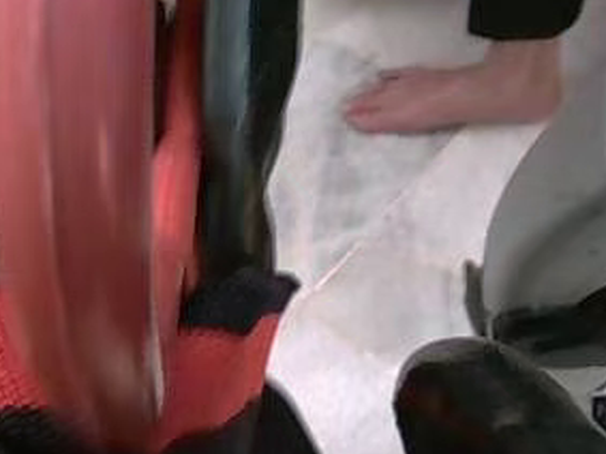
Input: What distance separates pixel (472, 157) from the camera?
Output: 98.2cm
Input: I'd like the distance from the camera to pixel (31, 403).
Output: 6.6cm
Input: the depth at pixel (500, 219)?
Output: 46.6cm
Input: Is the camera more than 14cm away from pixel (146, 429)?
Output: no
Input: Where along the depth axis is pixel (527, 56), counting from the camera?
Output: 97.7cm
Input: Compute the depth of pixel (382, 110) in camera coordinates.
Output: 100.4cm
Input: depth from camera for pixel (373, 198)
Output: 97.2cm
